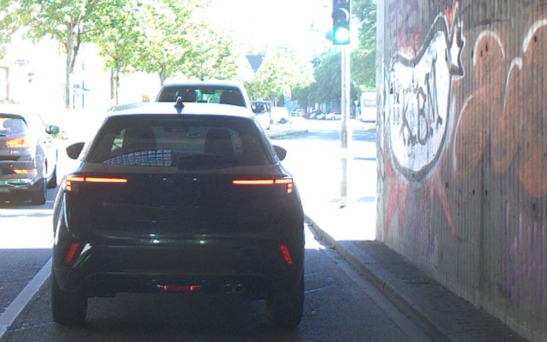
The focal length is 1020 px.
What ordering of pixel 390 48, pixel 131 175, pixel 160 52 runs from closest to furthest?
pixel 131 175, pixel 390 48, pixel 160 52

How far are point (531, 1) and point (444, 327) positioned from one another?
7.14 ft

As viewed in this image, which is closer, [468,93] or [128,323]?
[128,323]

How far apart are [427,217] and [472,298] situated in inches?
60.5

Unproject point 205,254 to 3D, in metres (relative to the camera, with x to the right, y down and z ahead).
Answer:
(-0.44, 0.50, 6.51)

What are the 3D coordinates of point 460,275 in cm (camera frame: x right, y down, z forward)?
(149, 79, 837)

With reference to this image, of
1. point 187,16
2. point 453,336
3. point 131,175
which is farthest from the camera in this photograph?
point 187,16

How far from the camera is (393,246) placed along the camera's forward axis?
10912mm

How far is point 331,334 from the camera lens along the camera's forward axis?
7128 mm

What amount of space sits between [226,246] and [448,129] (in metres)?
2.95

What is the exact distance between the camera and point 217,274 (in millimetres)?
6550

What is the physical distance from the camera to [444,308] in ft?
25.3

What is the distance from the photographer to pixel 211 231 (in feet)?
21.3

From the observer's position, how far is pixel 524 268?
6.82 metres

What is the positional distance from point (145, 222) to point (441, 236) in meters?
3.33

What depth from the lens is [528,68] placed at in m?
6.76

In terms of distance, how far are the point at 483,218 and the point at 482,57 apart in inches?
44.9

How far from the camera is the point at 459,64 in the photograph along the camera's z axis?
838 cm

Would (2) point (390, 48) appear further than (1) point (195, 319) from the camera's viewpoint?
Yes

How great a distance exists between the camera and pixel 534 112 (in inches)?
261

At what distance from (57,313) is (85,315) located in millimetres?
204

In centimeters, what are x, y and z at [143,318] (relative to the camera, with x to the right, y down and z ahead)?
(-84, 91, 660)

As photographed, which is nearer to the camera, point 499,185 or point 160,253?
point 160,253
